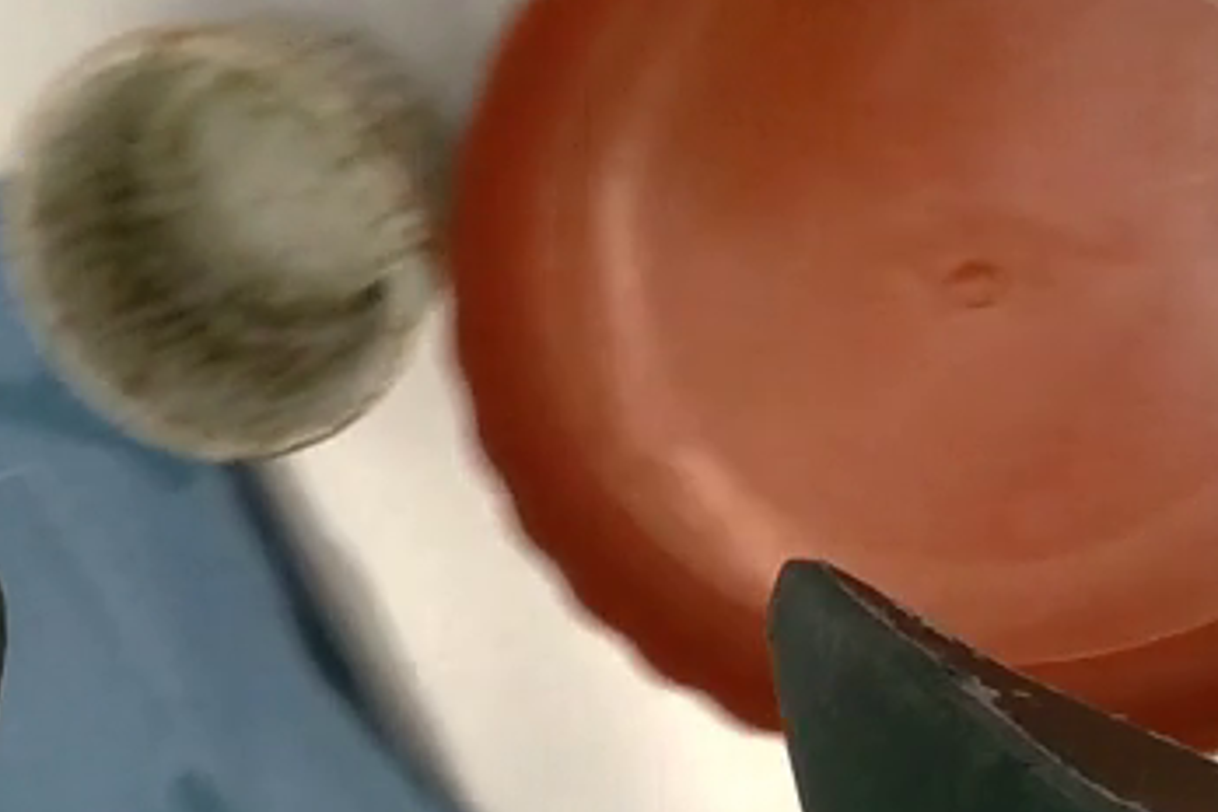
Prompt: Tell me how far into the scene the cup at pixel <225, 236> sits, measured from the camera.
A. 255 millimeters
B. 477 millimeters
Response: A

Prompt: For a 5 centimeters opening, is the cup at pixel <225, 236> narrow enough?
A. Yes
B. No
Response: B

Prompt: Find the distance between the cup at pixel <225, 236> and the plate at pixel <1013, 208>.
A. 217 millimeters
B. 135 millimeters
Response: B

